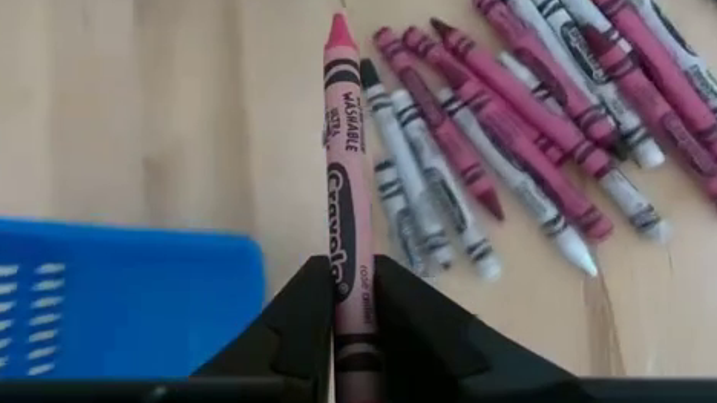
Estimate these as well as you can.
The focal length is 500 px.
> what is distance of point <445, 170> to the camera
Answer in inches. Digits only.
7.9
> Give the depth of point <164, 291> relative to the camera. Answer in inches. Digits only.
8.2
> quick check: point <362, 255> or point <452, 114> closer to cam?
point <362, 255>
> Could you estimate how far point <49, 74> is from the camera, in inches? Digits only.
8.8
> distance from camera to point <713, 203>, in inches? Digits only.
7.8
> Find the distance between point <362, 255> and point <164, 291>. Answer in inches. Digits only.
5.6
